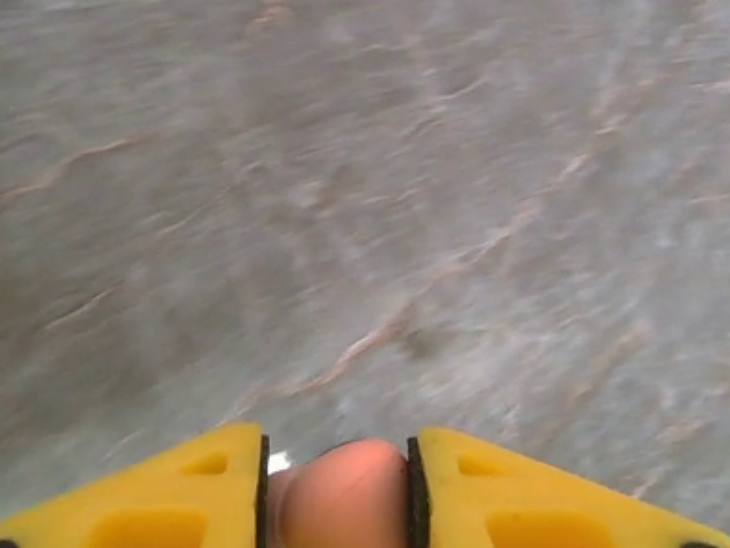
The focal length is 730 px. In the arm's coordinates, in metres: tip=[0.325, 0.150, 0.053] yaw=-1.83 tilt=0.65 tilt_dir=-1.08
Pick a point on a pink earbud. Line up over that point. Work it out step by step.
Pink earbud: at (349, 494)
Spot straight below the gripper: (349, 463)
Gap right in the picture ≈ -0.004 m
Gap up in the picture ≈ -0.001 m
Picture right, in the arm's axes = (cos(yaw), sin(yaw)) = (cos(-1.83), sin(-1.83)) = (-0.256, -0.967)
Picture up, in the arm's axes = (-sin(yaw), cos(yaw)) = (0.967, -0.256)
Move = gap right · picture right + gap up · picture up = -0.004 · (-0.256, -0.967) + (-0.001) · (0.967, -0.256) = (0.000, 0.004) m
Target = tip + move = (0.325, 0.150) + (0.000, 0.004) = (0.325, 0.154) m
Distance to move = √(0.000² + 0.004²) = 0.004 m
Lined up before moving (within 0.02 m)? 0.004 < 0.02, so yes
